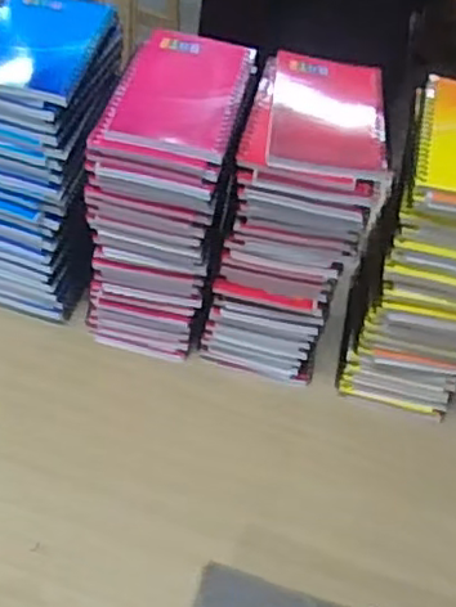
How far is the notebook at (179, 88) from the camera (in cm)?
57.4
